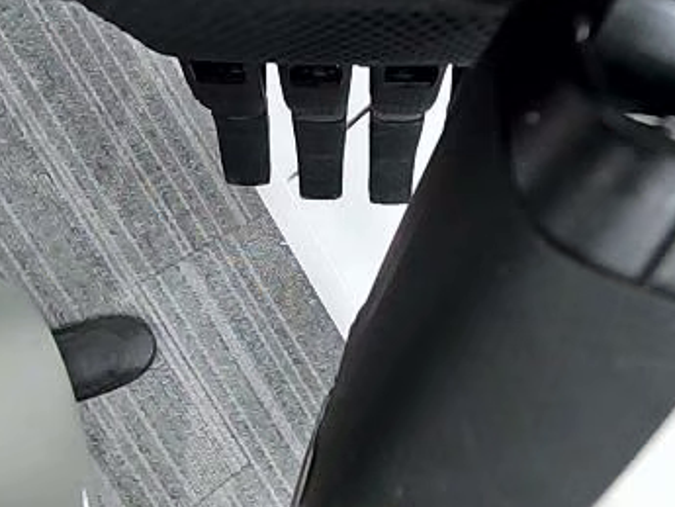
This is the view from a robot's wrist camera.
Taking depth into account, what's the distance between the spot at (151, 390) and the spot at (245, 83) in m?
Approx. 0.490 meters
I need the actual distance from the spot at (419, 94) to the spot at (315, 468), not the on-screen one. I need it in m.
Approx. 0.079 meters
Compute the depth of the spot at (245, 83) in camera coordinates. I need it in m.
Approx. 0.121 meters
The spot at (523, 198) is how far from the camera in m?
Approx. 0.042 meters
